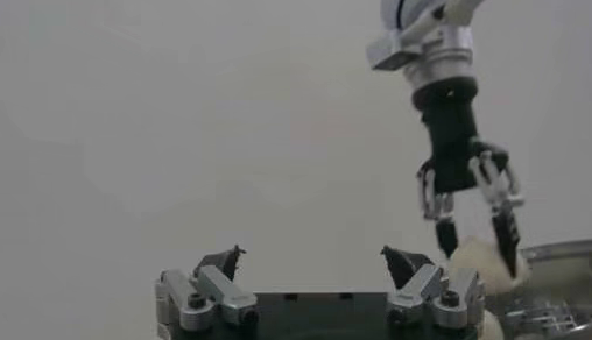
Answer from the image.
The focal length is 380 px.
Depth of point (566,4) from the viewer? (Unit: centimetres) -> It's roughly 81.5 cm from the lens.
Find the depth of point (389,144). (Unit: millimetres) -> Around 710 mm.
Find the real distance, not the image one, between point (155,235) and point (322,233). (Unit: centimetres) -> About 28.1 cm.
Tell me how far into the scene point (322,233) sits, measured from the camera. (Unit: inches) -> 26.5 in from the camera.
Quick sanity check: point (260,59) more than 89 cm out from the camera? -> no
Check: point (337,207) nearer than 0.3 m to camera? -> no
